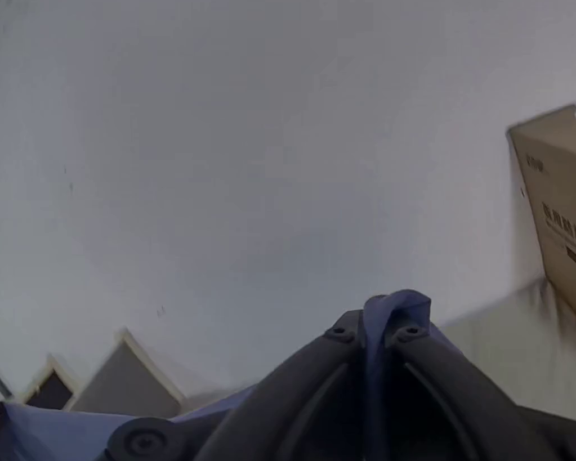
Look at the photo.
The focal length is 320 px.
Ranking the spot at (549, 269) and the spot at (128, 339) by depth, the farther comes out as the spot at (128, 339).
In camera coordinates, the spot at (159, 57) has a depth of seven hundred sixty-eight millimetres.
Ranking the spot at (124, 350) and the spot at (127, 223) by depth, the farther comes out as the spot at (124, 350).
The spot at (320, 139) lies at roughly seven hundred sixty-four millimetres from the camera.
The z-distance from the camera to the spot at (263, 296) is nine hundred ninety-one millimetres.
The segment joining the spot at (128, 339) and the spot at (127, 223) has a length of five hundred thirty-six millimetres.
